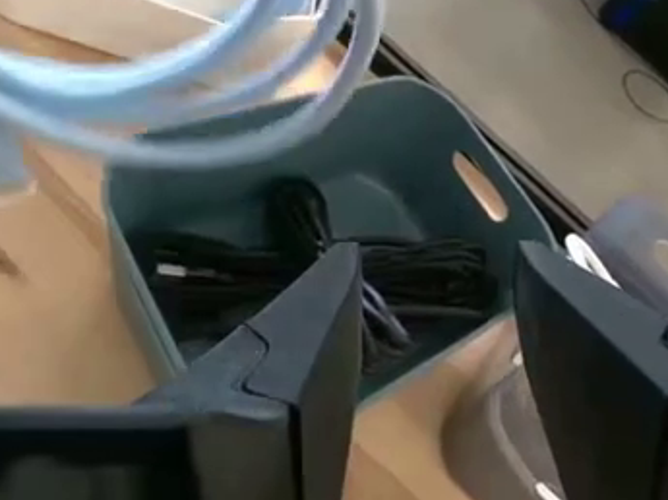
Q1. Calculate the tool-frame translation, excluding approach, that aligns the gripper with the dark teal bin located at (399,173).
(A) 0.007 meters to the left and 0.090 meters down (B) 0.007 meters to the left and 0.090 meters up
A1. A

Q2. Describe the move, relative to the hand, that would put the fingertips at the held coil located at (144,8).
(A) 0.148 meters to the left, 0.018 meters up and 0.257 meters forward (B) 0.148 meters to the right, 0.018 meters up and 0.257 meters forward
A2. A

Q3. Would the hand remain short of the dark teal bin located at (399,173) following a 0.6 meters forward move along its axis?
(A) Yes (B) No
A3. B

